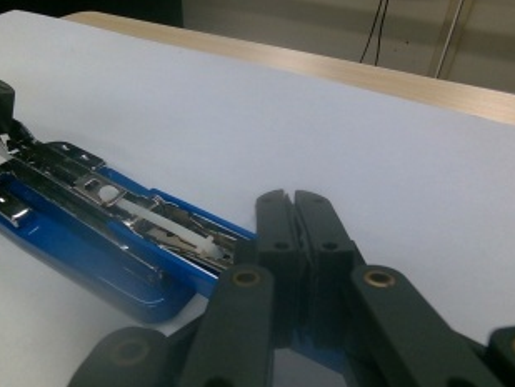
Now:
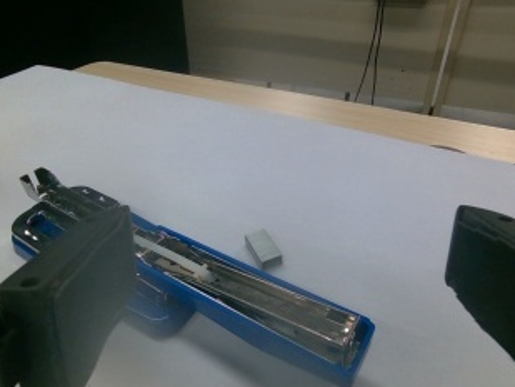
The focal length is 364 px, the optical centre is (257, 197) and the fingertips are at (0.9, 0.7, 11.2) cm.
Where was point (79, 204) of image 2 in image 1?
[56, 162]
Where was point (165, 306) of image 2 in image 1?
[160, 286]
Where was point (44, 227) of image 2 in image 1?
[14, 188]
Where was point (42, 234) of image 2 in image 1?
[11, 196]
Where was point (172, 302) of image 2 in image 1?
[168, 282]
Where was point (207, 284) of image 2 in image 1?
[213, 261]
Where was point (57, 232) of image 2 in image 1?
[30, 195]
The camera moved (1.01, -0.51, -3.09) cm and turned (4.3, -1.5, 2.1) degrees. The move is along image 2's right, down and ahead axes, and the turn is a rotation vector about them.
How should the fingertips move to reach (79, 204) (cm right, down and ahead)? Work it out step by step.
In image 1: (56, 162)
Lens distortion: small
Without the rotation = (56, 162) rotated by (-4.3, 1.5, -2.1) degrees = (68, 197)
Parallax in x = 68 − 79 = -11 px
Pixels from centre = 68 − 257 = -189 px
Depth = (focal length × move right − pixels from centre × move ahead) ÷ parallax = (364 × 1.01 − (-189) × (-3.09)) ÷ (-11) = (367.64 − 584.01) ÷ (-11) = -216.37 ÷ (-11) = 19.7 cm
Right of the camera = (x − centre x) × depth ÷ focal length = (79 − 257) × 19.7 ÷ 364 = -9.6 cm
Down from the camera = (y − centre y) × depth ÷ focal length = (204 − 197) × 19.7 ÷ 364 = 0.4 cm
From the fingertips = (right, down, depth) − fingertips = (-9.6, 0.4, 19.7) − (0.9, 0.7, 11.2) = (-10.5, -0.3, 8.5) cm
Between the fingers? no
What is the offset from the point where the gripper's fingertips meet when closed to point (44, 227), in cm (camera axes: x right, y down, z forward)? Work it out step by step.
In image 1: (14, 188)
Lens distortion: small
Without the rotation = (14, 188) rotated by (-4.3, 1.5, -2.1) degrees = (27, 224)
Parallax in x = 27 − 44 = -17 px
Pixels from centre = 27 − 257 = -230 px
Depth = (focal length × move right − pixels from centre × move ahead) ÷ parallax = (364 × 1.01 − (-230) × (-3.09)) ÷ (-17) = (367.64 − 710.7) ÷ (-17) = -343.06 ÷ (-17) = 20.2 cm
Right of the camera ≈ -12.0 cm
Down from the camera ≈ 1.7 cm
From the fingertips = (right, down, depth) − fingertips = (-12.0, 1.7, 20.2) − (0.9, 0.7, 11.2) = (-12.9, 1.0, 9.0) cm
Between the fingers? no
